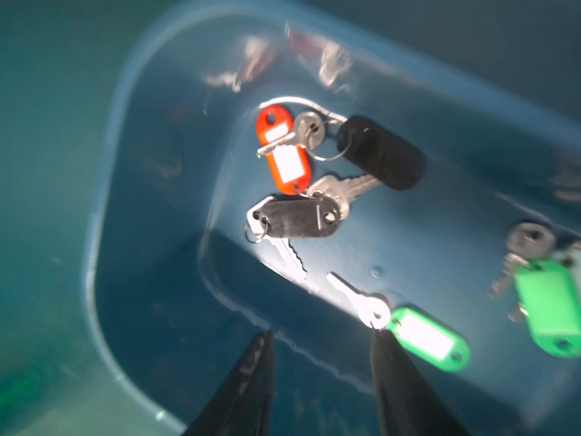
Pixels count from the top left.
Input: Should a person facing the camera turn right to look at the black tag @ (x=380, y=152)?
Output: no
Input: If you cropped rows off the top of the photo one at a time, which of the red-tagged key @ (x=289, y=164) or the green tag @ (x=546, y=287) would disappear first?
Output: the red-tagged key
Input: In a left-right flipped copy of this picture, which side would the black tag @ (x=380, y=152) be on relative to the green tag @ (x=546, y=287), left or right?
Output: right
